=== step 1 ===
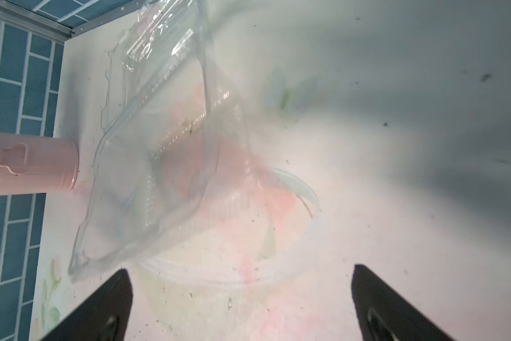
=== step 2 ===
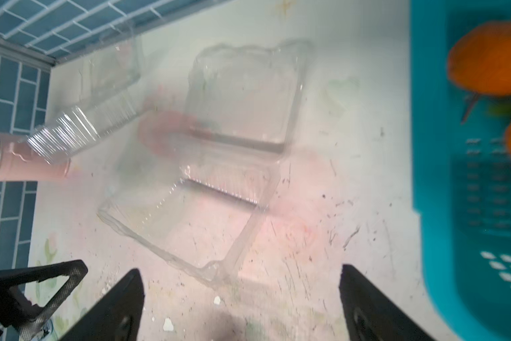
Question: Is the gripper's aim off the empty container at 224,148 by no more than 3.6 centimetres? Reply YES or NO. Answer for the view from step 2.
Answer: NO

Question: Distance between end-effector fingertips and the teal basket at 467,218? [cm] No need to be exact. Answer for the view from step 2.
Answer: 23 centimetres

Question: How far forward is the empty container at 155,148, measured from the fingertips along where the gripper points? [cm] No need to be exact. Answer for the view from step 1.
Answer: 18 centimetres

